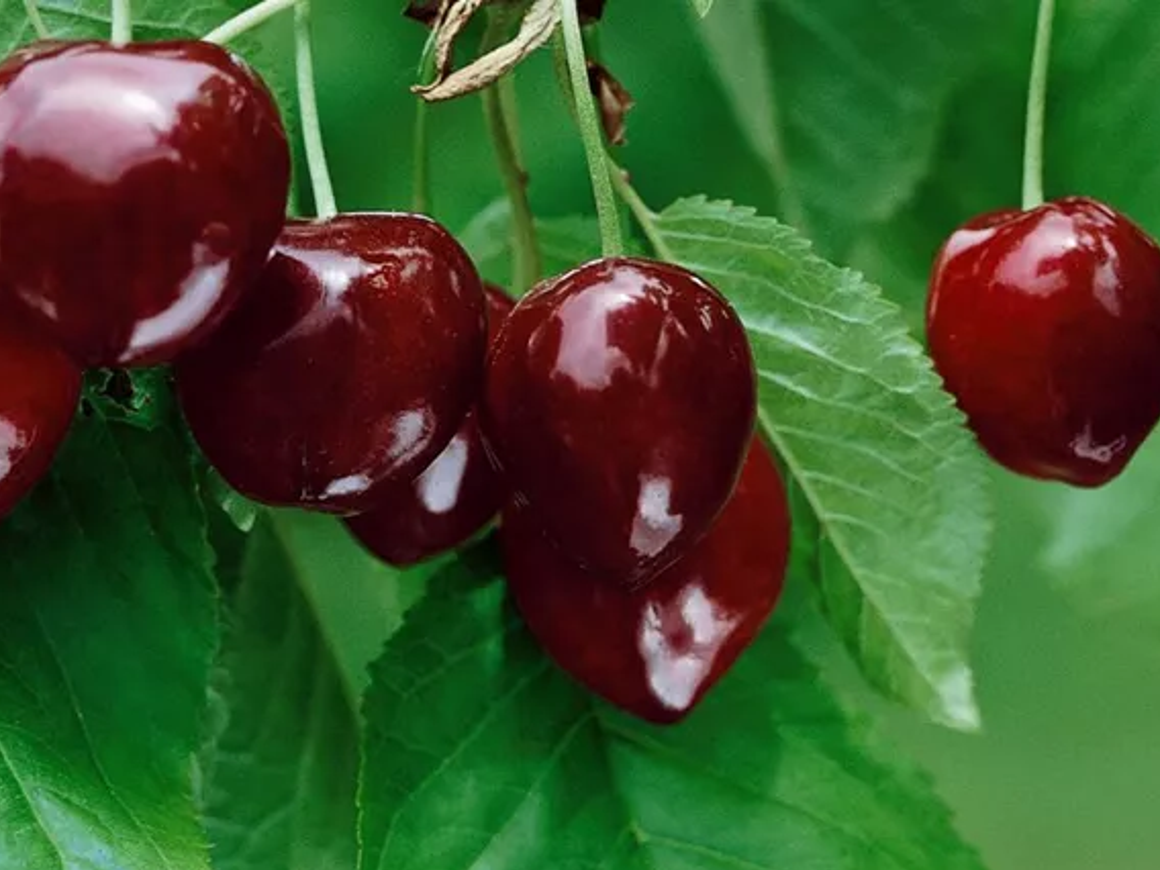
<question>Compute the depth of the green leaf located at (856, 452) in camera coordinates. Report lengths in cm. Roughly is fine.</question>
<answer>21 centimetres</answer>
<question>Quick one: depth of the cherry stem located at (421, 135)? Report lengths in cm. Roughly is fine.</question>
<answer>23 centimetres</answer>
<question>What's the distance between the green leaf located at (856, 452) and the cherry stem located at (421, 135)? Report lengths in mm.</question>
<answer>51 millimetres</answer>
